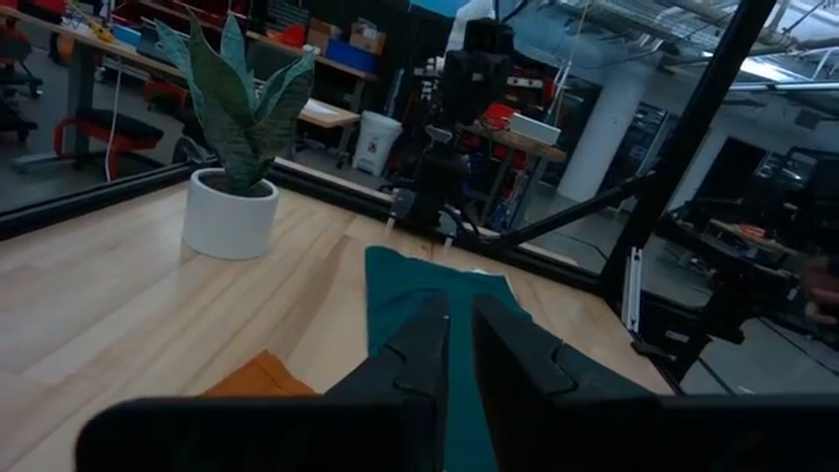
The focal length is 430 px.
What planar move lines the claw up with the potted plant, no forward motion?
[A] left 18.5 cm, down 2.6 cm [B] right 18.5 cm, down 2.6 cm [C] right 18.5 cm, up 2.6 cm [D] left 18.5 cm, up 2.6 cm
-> [D]
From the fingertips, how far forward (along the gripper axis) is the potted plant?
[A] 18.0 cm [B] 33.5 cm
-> [B]
